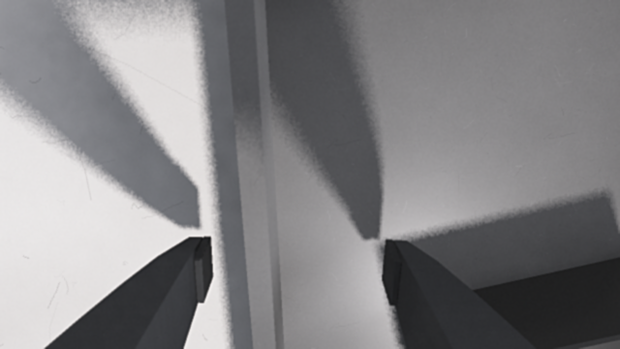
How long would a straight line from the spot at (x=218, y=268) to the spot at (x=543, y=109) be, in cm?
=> That's roughly 11.9 cm.
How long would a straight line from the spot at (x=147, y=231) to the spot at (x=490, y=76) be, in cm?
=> That's roughly 12.2 cm.
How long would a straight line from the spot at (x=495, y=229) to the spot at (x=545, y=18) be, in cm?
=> That's roughly 6.7 cm.
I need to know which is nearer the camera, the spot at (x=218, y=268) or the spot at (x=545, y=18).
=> The spot at (x=545, y=18) is in front.
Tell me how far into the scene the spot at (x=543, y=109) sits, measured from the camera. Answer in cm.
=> That's 13.2 cm.
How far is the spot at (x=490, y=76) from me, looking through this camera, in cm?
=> It's about 12.9 cm away.
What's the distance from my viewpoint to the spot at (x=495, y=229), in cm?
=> 14.5 cm from the camera.
